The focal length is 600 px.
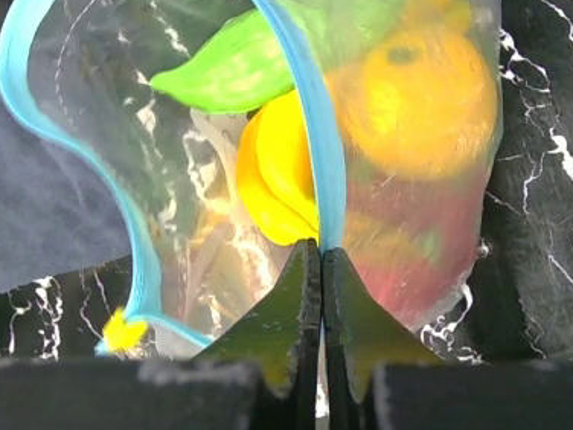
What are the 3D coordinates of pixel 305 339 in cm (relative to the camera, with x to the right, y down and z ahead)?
(0.3, 1.8, 8.9)

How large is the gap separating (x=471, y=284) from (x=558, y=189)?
8.6 centimetres

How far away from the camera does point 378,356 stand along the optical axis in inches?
3.23

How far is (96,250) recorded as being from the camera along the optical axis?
0.46 metres

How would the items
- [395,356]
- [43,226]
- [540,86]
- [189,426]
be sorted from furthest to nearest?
1. [43,226]
2. [540,86]
3. [395,356]
4. [189,426]

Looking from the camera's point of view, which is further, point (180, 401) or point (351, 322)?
point (351, 322)

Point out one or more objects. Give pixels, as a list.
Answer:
- yellow banana (270, 176)
- green vegetable (235, 69)

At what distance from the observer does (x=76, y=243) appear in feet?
1.52

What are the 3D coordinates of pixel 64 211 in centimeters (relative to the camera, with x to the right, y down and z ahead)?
(-16.6, -0.3, 46.1)

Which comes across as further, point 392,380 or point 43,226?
point 43,226

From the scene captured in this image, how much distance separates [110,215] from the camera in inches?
17.92

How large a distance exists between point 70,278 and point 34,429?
19.24 inches

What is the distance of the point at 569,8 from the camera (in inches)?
14.11

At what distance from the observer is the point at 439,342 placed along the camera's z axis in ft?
1.37

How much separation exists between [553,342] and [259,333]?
0.36 meters

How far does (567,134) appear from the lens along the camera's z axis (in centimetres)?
37.2

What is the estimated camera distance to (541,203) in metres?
0.38

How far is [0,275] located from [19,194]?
0.07 m
